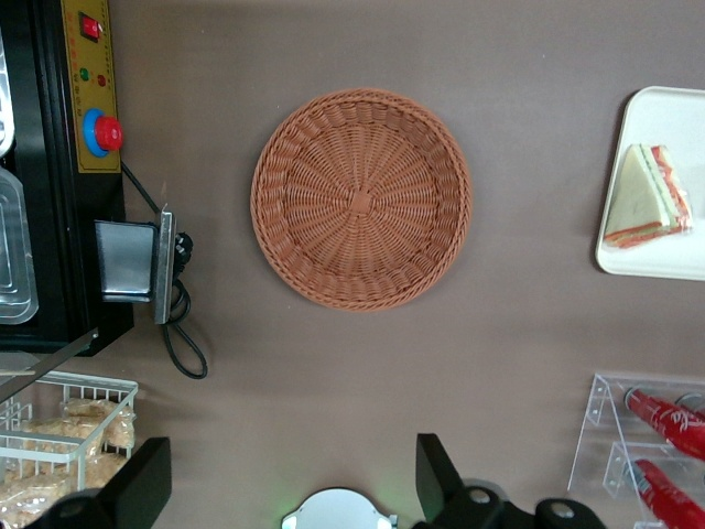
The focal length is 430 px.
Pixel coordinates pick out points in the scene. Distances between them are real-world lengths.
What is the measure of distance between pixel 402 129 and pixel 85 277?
453mm

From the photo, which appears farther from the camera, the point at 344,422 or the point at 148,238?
the point at 344,422

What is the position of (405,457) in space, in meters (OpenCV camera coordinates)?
(0.085, 0.318, 0.721)

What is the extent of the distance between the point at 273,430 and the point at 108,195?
43.7 cm

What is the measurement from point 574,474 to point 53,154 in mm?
901

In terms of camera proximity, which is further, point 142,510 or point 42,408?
point 42,408

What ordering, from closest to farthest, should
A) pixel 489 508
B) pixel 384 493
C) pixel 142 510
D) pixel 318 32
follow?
pixel 489 508 < pixel 142 510 < pixel 318 32 < pixel 384 493

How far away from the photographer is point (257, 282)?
64.8 cm

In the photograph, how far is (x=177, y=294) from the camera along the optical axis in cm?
64.8

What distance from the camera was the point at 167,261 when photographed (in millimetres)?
565

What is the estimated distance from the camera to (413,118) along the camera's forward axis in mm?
549

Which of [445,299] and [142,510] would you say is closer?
[142,510]

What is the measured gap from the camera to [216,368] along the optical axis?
68.0 cm

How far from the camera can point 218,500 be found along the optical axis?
0.736 metres

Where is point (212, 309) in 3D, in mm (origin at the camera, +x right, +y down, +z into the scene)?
(-221, 60, 657)

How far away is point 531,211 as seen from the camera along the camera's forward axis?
63.1cm

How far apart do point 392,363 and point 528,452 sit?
0.287m

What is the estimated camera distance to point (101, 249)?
56.5 cm

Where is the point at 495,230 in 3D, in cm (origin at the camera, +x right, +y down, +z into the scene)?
(20.8, -5.8, 63.6)

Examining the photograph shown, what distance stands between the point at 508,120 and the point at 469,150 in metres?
0.067

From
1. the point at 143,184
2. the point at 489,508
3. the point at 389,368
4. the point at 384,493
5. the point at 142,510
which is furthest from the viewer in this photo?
the point at 384,493

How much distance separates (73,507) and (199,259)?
0.556 m

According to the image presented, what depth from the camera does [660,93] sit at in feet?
1.948
